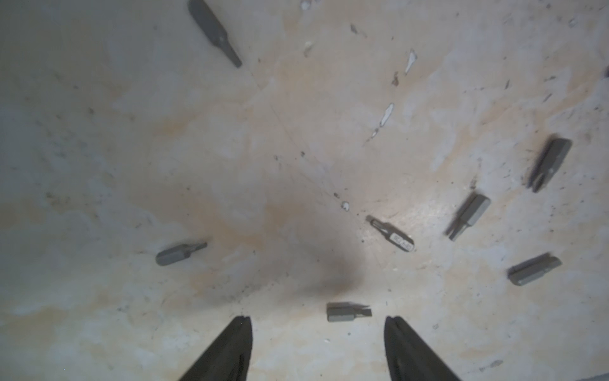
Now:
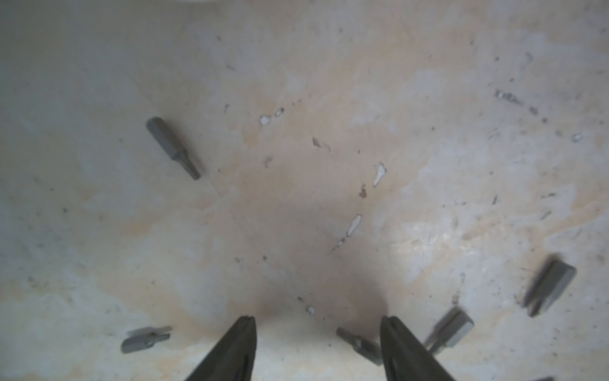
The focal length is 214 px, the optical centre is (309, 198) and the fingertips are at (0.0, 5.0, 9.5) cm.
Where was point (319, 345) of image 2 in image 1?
[353, 242]
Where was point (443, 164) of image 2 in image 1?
[465, 49]
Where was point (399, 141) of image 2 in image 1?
[428, 27]
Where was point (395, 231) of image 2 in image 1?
[423, 119]
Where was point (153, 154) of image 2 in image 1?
[191, 43]
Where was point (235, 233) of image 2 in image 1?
[274, 129]
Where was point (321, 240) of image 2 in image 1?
[357, 132]
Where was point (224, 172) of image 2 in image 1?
[264, 62]
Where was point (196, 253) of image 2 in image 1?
[234, 153]
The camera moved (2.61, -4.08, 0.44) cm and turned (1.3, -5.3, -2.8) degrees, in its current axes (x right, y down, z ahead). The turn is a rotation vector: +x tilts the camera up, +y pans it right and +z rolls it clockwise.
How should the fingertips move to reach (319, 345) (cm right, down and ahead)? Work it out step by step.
Match in image 1: (353, 242)
Lens distortion: small
With the camera's turn undone = (353, 242) rotated by (-1.3, 5.3, 2.8) degrees = (372, 251)
Shift in y = 251 - 345 = -94 px
Pixels from centre = 251 - 198 = 53 px
Depth = (focal length * move down - pixels from centre * move ahead) / shift = (214 * (-4.08) - 53 * 0.44) / (-94) = (-873.12 - 23.32) / (-94) = -896.44 / (-94) = 9.5 cm
Right of the camera: about 0.5 cm
Down from the camera: about 6.1 cm
From the fingertips = (right, down, depth) - fingertips = (0.5, 6.1, 9.5) - (0.0, 5.0, 9.5) = (0.5, 1.1, 0.0) cm
Between the fingers? yes
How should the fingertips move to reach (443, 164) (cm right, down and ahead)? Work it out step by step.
Match in image 1: (465, 49)
Lens distortion: small
With the camera's turn undone = (465, 49) rotated by (-1.3, 5.3, 2.8) degrees = (502, 54)
Shift in y = 54 - 164 = -110 px
Pixels from centre = 54 - 198 = -144 px
Depth = (focal length * move down - pixels from centre * move ahead) / shift = (214 * (-4.08) - (-144) * 0.44) / (-110) = (-873.12 - (-63.36)) / (-110) = -809.76 / (-110) = 7.4 cm
Right of the camera = (x - centre x) * depth / focal length = (443 - 309) * 7.4 / 214 = 4.6 cm
Down from the camera = (y - centre y) * depth / focal length = (164 - 198) * 7.4 / 214 = -1.2 cm
From the fingertips = (right, down, depth) - fingertips = (4.6, -1.2, 7.4) - (0.0, 5.0, 9.5) = (4.6, -6.2, -2.1) cm
Between the fingers? no
